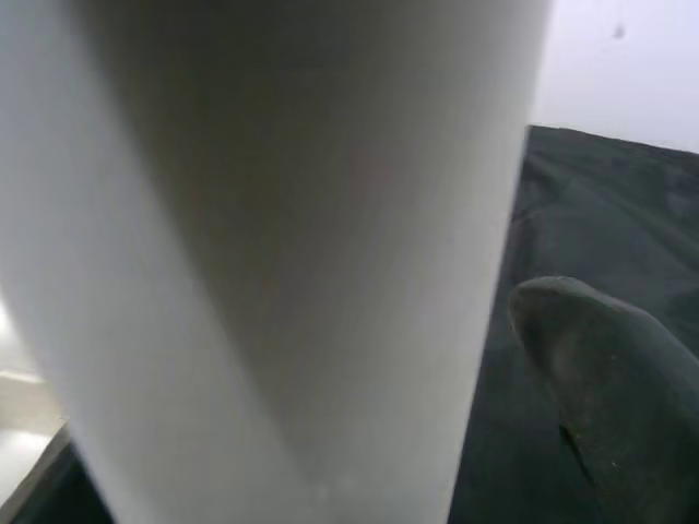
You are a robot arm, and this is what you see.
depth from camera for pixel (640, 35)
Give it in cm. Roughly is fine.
38

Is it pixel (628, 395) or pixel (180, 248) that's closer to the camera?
pixel (628, 395)

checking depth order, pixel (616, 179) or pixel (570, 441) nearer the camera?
pixel (570, 441)

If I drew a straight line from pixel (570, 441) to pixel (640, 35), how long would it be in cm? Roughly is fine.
43

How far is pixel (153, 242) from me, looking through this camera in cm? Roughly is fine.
9

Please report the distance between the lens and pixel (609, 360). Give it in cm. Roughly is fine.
7

